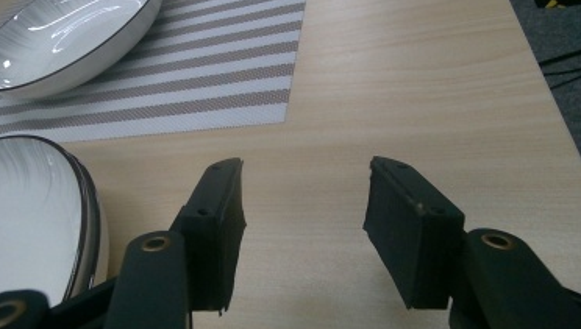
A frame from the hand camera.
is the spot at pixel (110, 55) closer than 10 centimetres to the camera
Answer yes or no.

no

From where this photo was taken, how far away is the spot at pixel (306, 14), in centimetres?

roughly 24.2 centimetres

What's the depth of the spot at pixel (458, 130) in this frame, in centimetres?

roughly 15.7 centimetres

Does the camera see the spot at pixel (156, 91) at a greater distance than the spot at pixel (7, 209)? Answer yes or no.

yes

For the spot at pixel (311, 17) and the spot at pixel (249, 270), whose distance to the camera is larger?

the spot at pixel (311, 17)

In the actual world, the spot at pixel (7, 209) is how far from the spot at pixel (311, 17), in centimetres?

roughly 22.3 centimetres

